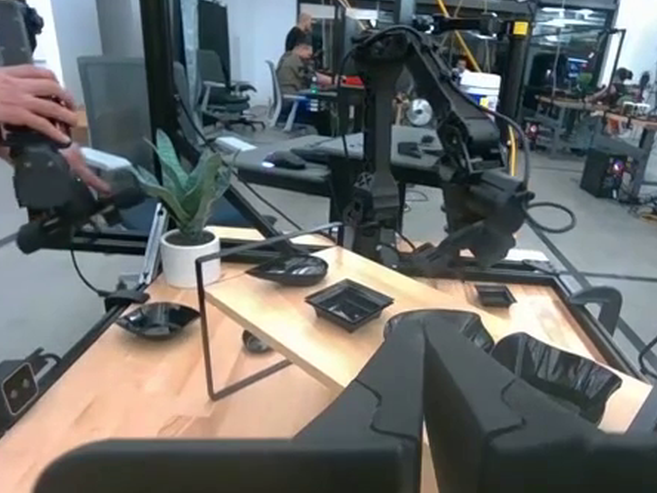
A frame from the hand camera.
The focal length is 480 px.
1. Estimate the camera's range to the spot at (x=14, y=262). Round it. Spell it out.
two hundred seventy-eight centimetres
2. I need to know: is the spot at (x=484, y=62) over 60 centimetres from the camera? (yes/no)
yes
3. Pick the farther one: the spot at (x=175, y=172) or the spot at (x=126, y=234).
the spot at (x=126, y=234)
4. Camera-to-spot at (x=548, y=339) range? Round it. Spell it out.
seventy-one centimetres
5. Given the spot at (x=381, y=187) and the spot at (x=613, y=265), return the one closer to the camera.
the spot at (x=381, y=187)
6. From the spot at (x=548, y=339), how far is the spot at (x=484, y=62)? Round it. Spell it out.
ninety-nine centimetres
7. Give an estimate of the distance between the spot at (x=613, y=265) and the spot at (x=381, y=187). Round it. Spell it out.
two hundred eighty centimetres
